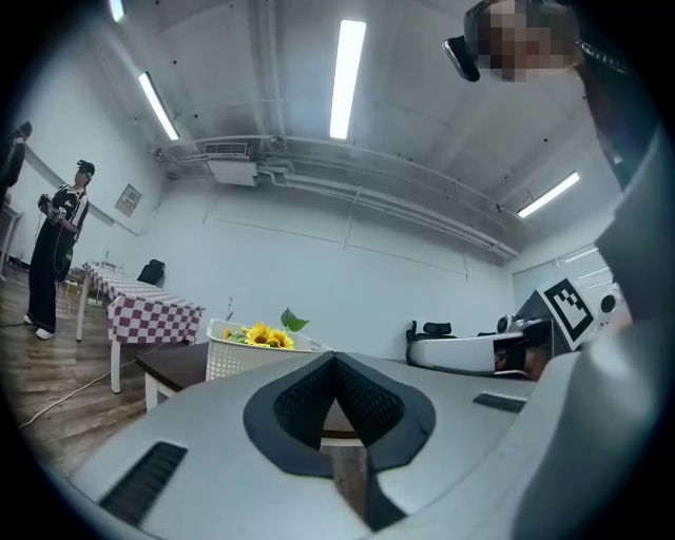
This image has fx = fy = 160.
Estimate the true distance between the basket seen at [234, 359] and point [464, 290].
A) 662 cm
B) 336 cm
B)

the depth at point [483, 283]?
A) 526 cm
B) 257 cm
B)

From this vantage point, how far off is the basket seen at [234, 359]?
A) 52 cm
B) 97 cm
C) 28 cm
C)

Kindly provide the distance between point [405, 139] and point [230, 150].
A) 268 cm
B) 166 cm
A)

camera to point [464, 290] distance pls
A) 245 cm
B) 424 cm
A)

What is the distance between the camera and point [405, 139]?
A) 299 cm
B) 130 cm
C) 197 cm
C)

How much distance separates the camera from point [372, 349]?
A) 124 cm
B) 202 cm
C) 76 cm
B)

